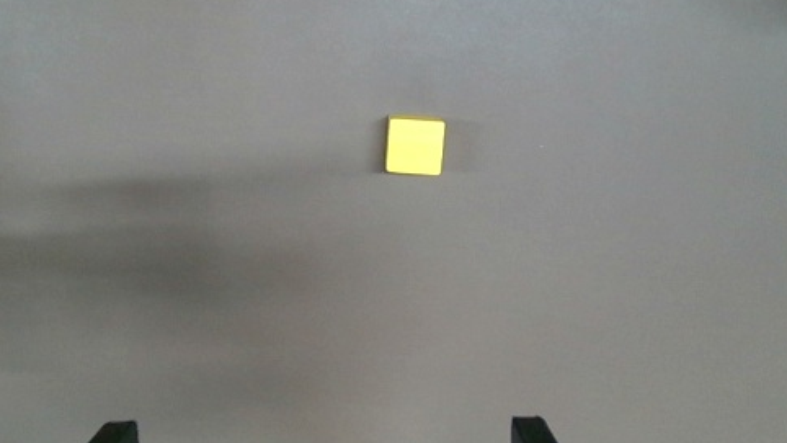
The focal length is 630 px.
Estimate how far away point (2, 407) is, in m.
0.683
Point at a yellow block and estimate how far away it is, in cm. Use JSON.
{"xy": [413, 144], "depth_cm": 57.2}
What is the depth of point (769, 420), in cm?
67.4
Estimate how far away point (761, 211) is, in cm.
62.6
